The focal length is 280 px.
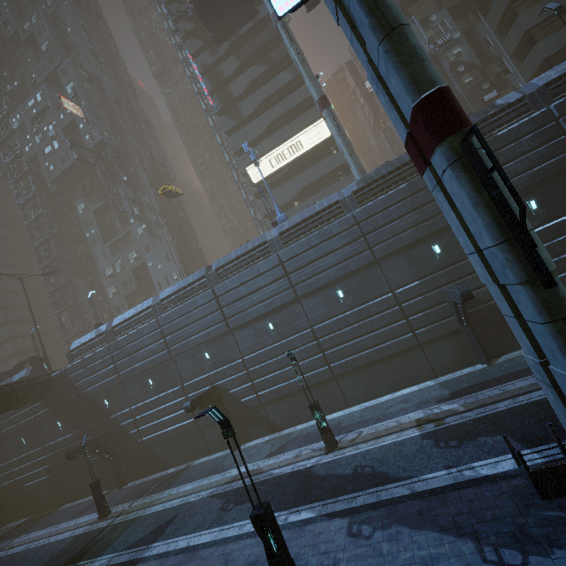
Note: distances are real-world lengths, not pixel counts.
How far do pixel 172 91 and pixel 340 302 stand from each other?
76.8m

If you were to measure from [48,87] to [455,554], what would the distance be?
222 feet

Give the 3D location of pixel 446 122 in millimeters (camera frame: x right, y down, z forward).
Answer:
(3549, -3492, 6156)

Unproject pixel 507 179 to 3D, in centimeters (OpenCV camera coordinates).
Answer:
(413, -191, 521)

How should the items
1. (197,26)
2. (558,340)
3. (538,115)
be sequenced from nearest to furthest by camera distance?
1. (558,340)
2. (538,115)
3. (197,26)

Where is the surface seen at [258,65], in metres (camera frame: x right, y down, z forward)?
(-2.92, -26.06, 33.97)

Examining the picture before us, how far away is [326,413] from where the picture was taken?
19875 mm

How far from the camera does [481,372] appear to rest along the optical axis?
1580cm

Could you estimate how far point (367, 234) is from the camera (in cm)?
1912

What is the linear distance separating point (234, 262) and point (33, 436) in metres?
28.5

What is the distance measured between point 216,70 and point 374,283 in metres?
34.9

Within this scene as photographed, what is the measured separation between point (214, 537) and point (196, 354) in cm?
1282

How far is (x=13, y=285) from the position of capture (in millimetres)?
55312

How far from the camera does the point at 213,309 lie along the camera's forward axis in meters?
22.4

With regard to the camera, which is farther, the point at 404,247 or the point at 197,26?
the point at 197,26

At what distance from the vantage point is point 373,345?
61.6 ft

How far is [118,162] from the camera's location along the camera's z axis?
43.9m

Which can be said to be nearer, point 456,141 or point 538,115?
point 456,141

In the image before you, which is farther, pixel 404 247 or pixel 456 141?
pixel 404 247

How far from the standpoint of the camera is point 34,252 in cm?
4550

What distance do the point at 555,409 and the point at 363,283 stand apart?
1259 centimetres

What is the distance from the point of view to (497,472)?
888cm

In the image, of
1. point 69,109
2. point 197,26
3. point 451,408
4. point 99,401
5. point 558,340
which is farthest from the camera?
point 69,109
